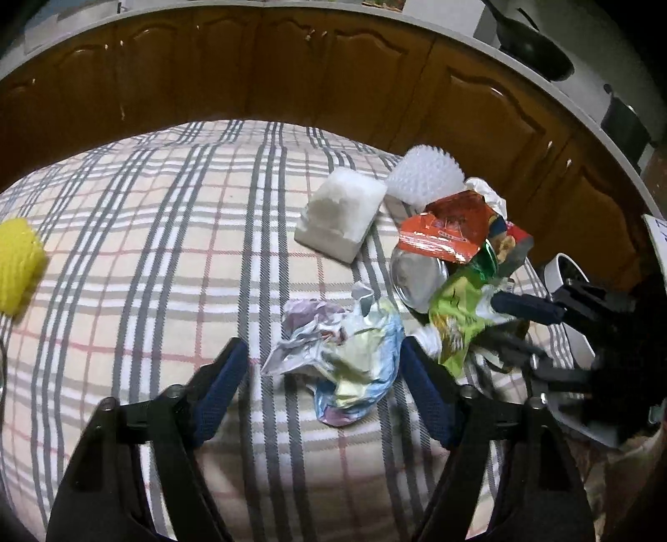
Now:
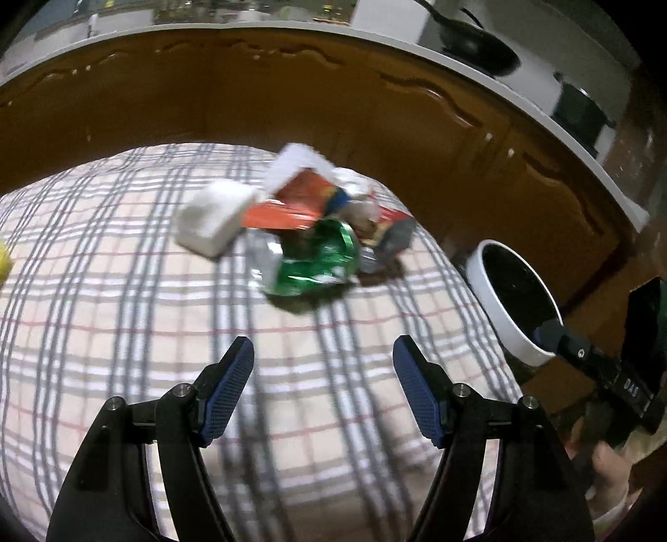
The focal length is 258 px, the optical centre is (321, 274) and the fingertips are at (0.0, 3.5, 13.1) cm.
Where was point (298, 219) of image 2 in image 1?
[466, 245]
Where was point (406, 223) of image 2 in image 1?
[525, 244]
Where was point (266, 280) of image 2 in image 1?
[416, 294]
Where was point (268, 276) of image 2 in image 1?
[421, 291]
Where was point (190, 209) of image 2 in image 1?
[321, 204]
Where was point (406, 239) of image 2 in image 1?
[522, 257]
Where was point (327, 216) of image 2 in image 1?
[484, 241]
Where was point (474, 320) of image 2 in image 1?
[557, 333]
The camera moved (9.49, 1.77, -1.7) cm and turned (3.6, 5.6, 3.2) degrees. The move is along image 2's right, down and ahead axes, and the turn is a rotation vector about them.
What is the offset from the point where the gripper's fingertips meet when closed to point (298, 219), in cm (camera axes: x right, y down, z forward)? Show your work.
In image 1: (466, 245)
Lens distortion: too large to triangulate
Depth ≈ 18.2 cm
Right of the camera = (x - centre x) × depth / focal length = (298 - 321) × 18.2 / 258 = -1.6 cm
Down from the camera = (y - centre y) × depth / focal length = (219 - 274) × 18.2 / 258 = -3.9 cm
From the fingertips = (right, down, depth) - fingertips = (-1.6, -3.9, 18.2) - (0.0, 3.5, 13.1) = (-1.6, -7.4, 5.1) cm
Between the fingers? no
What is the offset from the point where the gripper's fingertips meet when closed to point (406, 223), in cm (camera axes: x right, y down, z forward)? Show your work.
In image 1: (525, 244)
Lens distortion: too large to triangulate
Depth ≈ 21.6 cm
Right of the camera ≈ 7.5 cm
Down from the camera ≈ -4.4 cm
From the fingertips = (right, down, depth) - fingertips = (7.5, -4.4, 21.6) - (0.0, 3.5, 13.1) = (7.5, -7.9, 8.5) cm
Between the fingers? no
